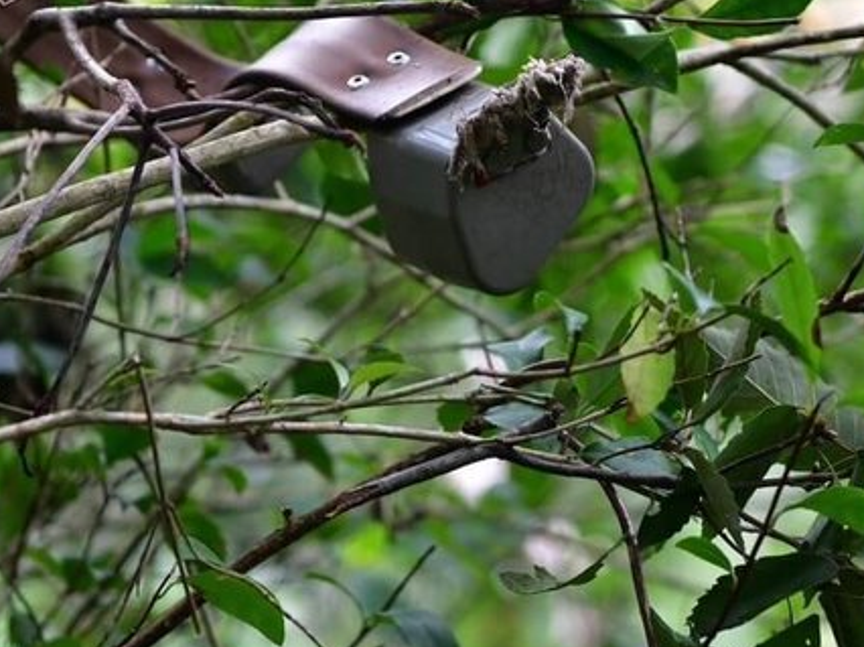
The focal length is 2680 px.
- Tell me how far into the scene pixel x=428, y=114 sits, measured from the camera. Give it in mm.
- 837 millimetres.
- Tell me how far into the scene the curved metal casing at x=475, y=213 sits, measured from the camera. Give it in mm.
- 820 millimetres.
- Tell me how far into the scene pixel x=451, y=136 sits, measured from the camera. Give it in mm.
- 823 millimetres.
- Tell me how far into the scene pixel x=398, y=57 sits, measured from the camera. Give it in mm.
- 866 millimetres.
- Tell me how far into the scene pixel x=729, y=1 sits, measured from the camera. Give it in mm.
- 877 millimetres.
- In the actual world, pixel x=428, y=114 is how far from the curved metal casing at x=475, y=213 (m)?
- 0.038 metres.
